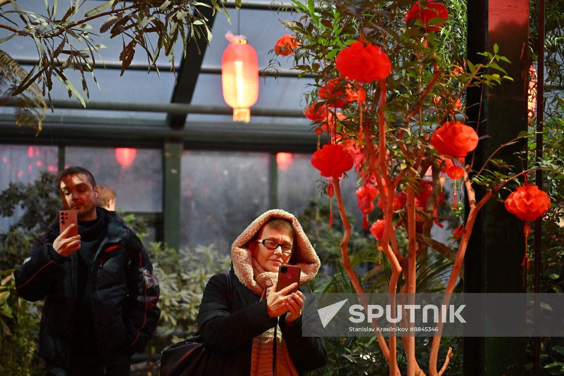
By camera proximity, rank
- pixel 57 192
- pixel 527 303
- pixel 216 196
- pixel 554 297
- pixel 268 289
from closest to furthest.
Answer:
pixel 268 289, pixel 527 303, pixel 554 297, pixel 57 192, pixel 216 196

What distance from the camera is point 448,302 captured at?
82.2 inches

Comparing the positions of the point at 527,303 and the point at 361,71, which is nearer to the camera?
the point at 361,71

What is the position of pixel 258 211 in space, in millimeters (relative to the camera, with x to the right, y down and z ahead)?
(-283, 286, 7113)

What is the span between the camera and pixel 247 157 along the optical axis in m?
7.14

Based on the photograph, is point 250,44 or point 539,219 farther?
point 250,44

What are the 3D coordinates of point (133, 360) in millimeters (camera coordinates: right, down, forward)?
(-1360, 1587, 5434)

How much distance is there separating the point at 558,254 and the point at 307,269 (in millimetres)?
1311

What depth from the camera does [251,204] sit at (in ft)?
23.3

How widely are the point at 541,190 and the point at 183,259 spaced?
5008 millimetres

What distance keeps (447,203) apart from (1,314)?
178 inches

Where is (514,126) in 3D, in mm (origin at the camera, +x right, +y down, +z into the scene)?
(880, -232, 2242)

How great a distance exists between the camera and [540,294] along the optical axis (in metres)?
2.31

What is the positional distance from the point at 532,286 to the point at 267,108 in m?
3.83

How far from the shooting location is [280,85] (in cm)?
650

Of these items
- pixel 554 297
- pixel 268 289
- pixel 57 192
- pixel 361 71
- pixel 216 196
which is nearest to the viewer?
pixel 361 71

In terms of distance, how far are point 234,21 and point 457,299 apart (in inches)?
160

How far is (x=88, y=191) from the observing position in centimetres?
268

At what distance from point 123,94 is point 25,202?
4.89ft

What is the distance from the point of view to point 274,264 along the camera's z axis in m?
2.04

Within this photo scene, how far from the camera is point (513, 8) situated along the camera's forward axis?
224 centimetres

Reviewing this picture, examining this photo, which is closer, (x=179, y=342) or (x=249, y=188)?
(x=179, y=342)

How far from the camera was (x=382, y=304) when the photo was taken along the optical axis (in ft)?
9.80
